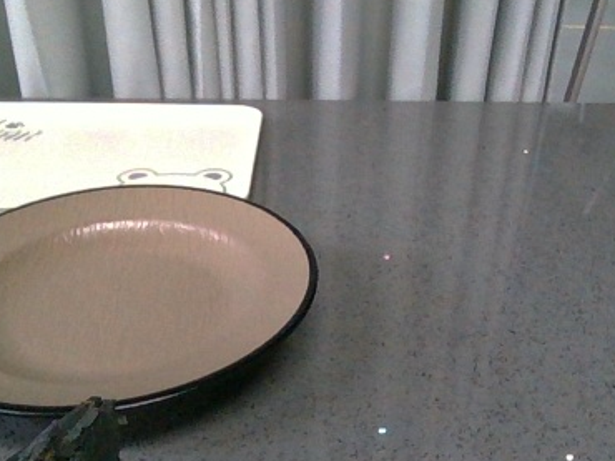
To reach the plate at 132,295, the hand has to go left.
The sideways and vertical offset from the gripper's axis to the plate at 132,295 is 12.4 centimetres left and 14.7 centimetres down.
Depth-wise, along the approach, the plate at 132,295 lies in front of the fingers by 26.7 centimetres.
